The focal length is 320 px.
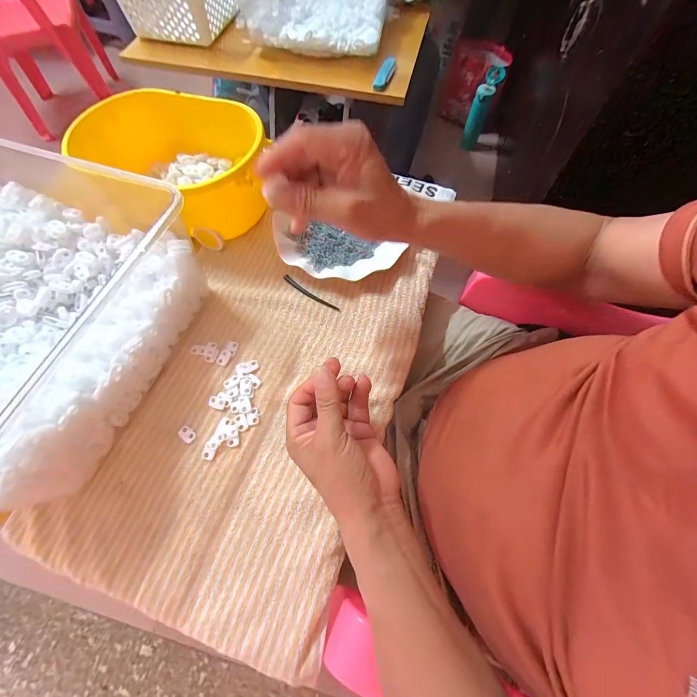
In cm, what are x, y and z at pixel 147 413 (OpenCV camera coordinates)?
(-22.2, 7.2, 35.2)

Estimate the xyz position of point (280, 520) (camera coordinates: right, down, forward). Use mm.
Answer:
(-64, 164, 304)

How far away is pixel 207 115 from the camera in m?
0.426

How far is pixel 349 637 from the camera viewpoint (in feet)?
0.967

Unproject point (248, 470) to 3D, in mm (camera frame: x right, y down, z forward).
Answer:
(-101, 124, 323)

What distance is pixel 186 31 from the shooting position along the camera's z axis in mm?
634

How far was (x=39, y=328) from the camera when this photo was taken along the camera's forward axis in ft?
1.055

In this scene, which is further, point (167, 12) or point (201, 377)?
point (167, 12)

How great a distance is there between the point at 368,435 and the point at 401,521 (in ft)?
0.253

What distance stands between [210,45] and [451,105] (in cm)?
116.2

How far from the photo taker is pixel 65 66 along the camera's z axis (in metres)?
1.432

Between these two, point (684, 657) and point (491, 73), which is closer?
point (684, 657)

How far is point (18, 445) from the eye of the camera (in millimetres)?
229

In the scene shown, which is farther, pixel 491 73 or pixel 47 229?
pixel 491 73

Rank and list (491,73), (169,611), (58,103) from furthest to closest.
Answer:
(58,103)
(491,73)
(169,611)

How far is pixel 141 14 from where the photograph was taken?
641 mm

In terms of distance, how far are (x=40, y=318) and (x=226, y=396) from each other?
200 millimetres

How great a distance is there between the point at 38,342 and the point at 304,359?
261 mm

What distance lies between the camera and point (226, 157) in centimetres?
47.6

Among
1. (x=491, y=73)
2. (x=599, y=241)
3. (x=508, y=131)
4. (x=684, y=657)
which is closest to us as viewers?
(x=684, y=657)

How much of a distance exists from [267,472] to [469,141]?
1564mm

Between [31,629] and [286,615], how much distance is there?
32.39 inches

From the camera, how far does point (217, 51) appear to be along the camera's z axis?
0.668 m
